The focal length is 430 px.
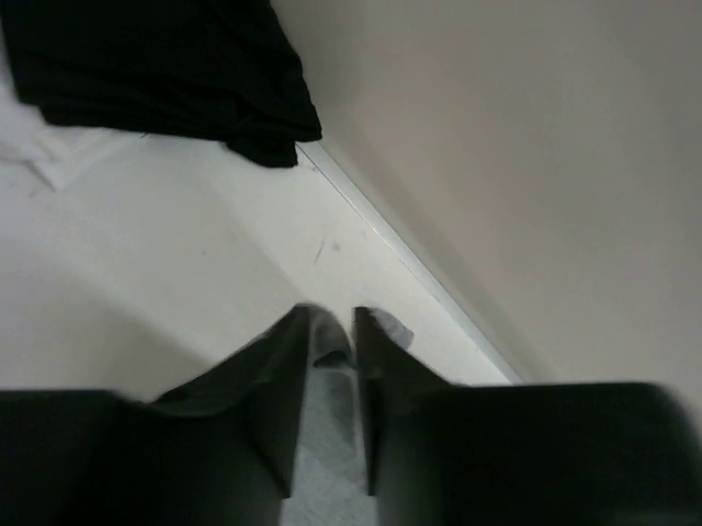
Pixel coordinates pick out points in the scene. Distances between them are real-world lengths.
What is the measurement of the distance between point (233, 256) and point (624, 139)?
0.284 metres

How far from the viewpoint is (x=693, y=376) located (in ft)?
1.338

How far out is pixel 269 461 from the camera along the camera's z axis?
89mm

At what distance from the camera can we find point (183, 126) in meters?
0.295

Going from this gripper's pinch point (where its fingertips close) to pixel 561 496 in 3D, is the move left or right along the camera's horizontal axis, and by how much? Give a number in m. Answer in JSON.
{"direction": "right", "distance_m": 0.020}

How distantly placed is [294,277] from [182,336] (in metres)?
0.102

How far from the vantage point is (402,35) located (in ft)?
0.991

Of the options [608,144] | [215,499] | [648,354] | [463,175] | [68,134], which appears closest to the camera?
[215,499]

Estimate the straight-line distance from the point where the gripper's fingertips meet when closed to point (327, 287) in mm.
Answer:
221

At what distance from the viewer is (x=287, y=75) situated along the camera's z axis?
1.115ft

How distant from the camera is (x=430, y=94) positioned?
0.324m

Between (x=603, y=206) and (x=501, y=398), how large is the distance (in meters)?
0.351

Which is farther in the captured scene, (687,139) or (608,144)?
(608,144)

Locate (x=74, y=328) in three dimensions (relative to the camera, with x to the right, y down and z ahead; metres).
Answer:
(-0.157, 0.034, 0.247)

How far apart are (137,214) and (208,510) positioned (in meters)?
0.261

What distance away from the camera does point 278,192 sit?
35.8 cm

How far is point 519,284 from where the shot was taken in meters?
0.427

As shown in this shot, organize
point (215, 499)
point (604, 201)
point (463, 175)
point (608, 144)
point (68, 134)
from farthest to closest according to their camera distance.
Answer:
1. point (463, 175)
2. point (604, 201)
3. point (608, 144)
4. point (68, 134)
5. point (215, 499)

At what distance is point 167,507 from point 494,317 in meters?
0.477

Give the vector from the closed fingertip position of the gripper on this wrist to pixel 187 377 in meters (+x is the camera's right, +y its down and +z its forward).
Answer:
(-0.098, 0.055, 0.133)

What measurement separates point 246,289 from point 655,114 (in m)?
0.296

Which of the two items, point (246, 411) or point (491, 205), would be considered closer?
point (246, 411)

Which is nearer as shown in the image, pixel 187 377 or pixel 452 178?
pixel 187 377

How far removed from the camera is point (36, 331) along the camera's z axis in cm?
23.6

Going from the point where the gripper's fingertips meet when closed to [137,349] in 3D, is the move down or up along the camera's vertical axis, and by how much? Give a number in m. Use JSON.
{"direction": "down", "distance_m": 0.033}

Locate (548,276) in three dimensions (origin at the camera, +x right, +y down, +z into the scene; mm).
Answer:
(194, 7, 400)

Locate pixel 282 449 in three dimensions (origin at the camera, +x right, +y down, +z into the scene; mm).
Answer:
(-15, 45, 106)
